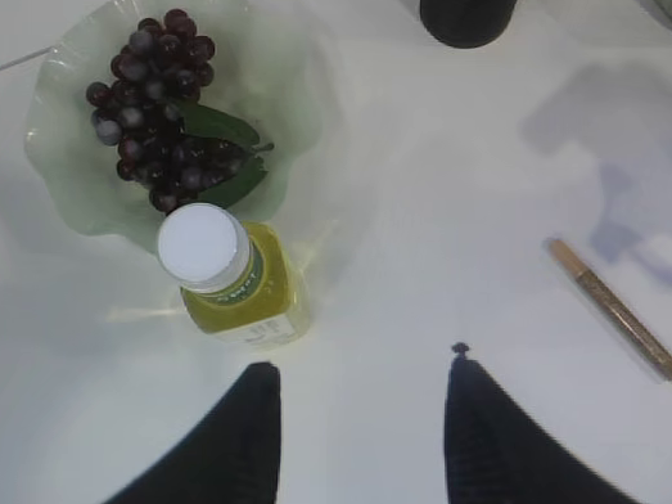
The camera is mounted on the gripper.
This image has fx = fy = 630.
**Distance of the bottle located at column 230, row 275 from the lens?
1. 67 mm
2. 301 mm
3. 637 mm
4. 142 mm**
2

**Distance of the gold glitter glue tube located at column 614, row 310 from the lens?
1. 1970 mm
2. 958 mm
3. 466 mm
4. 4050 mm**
3

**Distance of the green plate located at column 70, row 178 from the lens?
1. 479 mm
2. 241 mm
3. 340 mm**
1

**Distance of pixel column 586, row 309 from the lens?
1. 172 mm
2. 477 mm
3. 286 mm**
2

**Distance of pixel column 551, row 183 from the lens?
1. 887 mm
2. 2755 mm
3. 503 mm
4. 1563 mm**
3

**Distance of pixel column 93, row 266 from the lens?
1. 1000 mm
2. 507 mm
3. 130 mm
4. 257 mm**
2

